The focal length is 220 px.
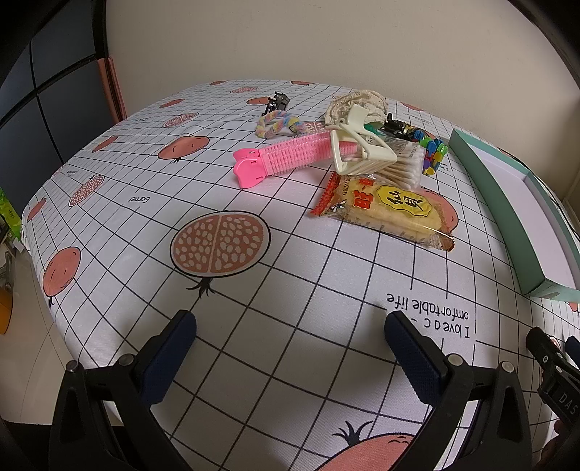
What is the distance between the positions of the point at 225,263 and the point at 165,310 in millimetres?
50

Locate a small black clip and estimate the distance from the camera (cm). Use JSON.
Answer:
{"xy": [277, 101], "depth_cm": 27.1}

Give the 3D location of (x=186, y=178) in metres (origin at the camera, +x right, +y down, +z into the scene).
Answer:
(-0.103, -0.071, 0.200)

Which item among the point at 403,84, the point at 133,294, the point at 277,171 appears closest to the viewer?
the point at 133,294

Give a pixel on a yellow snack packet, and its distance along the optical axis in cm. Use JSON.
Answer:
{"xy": [388, 208], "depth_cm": 13.5}

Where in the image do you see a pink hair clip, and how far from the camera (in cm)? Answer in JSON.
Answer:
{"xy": [286, 157], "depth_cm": 17.9}

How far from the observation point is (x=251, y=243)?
0.148 metres

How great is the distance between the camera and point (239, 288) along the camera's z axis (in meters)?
0.128

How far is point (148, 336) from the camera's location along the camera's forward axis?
0.106m

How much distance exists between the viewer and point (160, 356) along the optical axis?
2.72 inches

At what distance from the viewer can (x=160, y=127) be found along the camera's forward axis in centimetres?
31.8

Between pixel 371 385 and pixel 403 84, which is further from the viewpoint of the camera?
pixel 403 84

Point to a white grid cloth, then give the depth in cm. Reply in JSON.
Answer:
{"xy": [308, 283], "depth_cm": 13.0}

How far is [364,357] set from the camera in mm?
102

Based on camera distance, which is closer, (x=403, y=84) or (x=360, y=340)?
(x=360, y=340)

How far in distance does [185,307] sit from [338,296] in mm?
90

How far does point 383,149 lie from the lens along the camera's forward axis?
152 millimetres

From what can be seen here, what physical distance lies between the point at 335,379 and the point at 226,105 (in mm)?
459

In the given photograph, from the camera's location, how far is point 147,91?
0.846 m

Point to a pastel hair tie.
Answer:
(277, 123)

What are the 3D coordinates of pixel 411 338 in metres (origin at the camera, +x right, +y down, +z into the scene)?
(0.053, 0.038, 0.079)

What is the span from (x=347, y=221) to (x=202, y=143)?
0.698 feet
